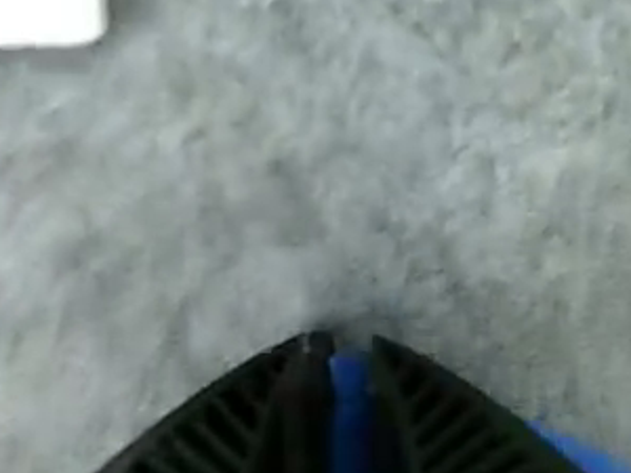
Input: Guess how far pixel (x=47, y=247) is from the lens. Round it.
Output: The camera is 12 centimeters from pixel (x=47, y=247).
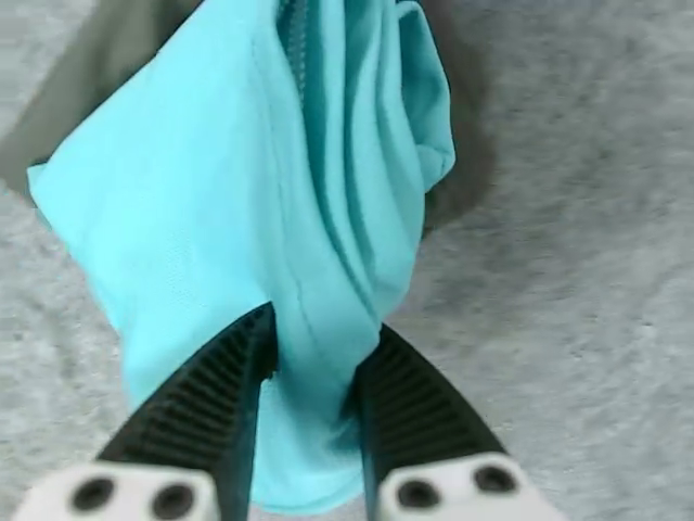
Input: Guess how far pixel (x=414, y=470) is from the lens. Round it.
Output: The camera is 8 centimeters from pixel (x=414, y=470).
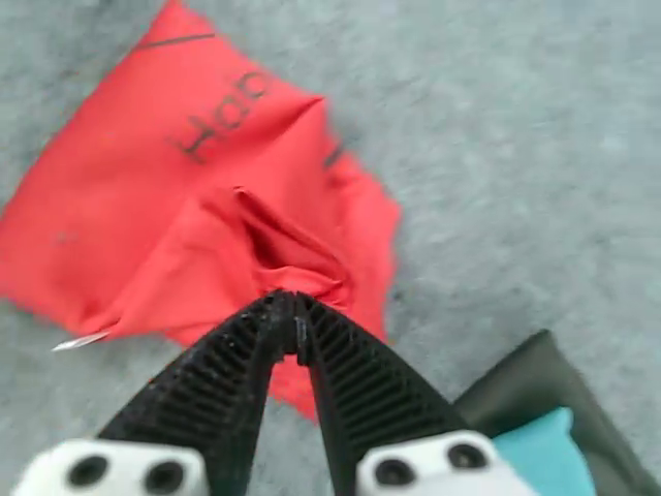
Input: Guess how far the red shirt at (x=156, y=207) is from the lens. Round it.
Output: The camera is 20 centimeters from the red shirt at (x=156, y=207).
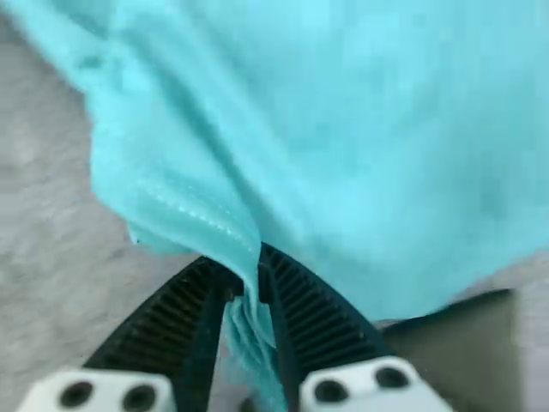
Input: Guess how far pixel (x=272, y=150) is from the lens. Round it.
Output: The camera is 14 centimeters from pixel (x=272, y=150).
